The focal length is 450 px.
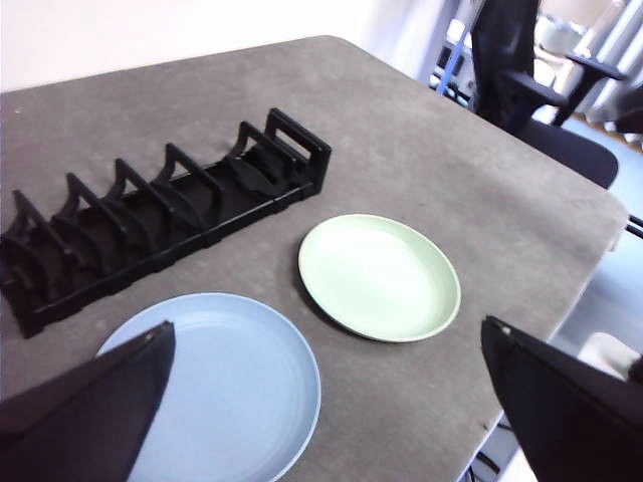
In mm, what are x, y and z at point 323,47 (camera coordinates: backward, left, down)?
(-1058, 15, -449)

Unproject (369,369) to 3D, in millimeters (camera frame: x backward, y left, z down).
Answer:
(-478, -42, 134)

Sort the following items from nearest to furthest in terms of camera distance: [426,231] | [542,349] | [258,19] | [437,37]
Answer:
[542,349] → [426,231] → [258,19] → [437,37]

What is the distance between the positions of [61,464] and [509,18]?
186.0 cm

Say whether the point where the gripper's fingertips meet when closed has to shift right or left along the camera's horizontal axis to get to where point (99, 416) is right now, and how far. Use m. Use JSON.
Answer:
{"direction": "left", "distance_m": 0.047}

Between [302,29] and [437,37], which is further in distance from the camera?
[437,37]

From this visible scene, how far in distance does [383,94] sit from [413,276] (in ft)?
1.667

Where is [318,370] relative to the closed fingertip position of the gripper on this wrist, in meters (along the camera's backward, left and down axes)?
(-0.331, 0.010, 0.104)

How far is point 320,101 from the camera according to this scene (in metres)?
0.871

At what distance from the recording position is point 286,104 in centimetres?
83.6

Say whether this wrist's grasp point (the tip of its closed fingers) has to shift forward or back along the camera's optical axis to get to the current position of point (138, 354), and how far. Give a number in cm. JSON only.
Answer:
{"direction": "back", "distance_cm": 2.4}

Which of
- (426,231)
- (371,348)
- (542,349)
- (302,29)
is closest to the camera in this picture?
(542,349)

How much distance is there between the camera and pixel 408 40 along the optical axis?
4.720 ft

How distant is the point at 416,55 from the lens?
5.048ft

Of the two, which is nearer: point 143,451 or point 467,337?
point 143,451

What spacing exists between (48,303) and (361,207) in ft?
1.339

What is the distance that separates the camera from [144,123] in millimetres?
696

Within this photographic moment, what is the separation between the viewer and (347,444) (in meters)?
0.416

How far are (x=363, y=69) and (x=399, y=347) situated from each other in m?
0.719

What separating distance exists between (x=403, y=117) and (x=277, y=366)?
0.615m

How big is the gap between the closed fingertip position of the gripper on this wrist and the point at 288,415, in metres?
0.313

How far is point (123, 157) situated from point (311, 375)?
0.411 m

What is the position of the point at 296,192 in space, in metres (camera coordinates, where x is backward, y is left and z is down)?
(-0.632, 0.045, -0.069)

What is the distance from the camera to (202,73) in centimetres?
84.4

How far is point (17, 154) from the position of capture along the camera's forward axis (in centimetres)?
58.6

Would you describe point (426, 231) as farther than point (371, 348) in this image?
Yes

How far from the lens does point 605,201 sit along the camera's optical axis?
84.1 centimetres
